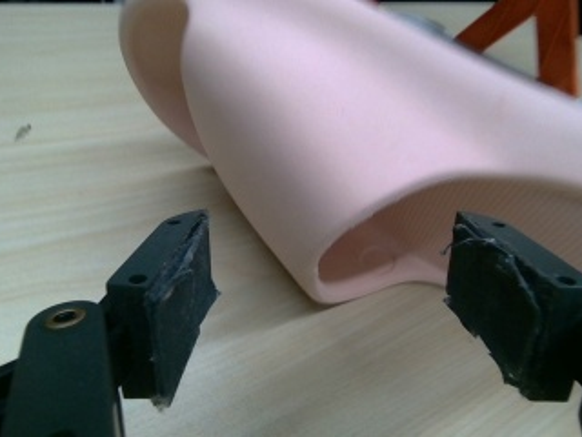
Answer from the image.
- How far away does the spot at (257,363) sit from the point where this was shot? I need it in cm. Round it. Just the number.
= 14
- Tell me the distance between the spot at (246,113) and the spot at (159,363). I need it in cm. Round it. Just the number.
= 10
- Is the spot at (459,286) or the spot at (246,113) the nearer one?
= spot at (459,286)
